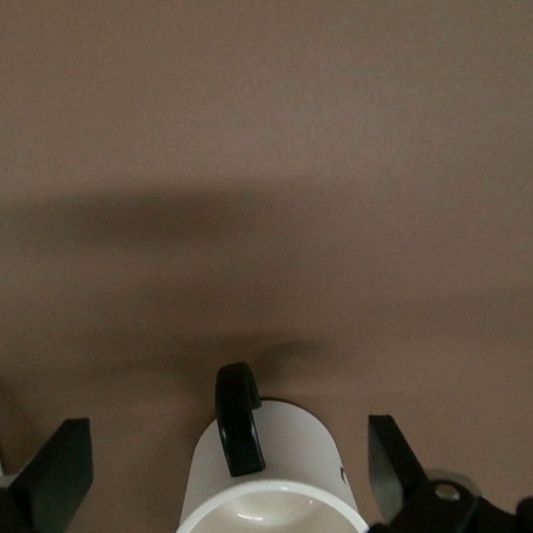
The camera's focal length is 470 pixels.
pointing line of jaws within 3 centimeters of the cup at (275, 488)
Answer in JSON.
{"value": false}
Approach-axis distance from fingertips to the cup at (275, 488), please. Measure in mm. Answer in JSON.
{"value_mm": 33}
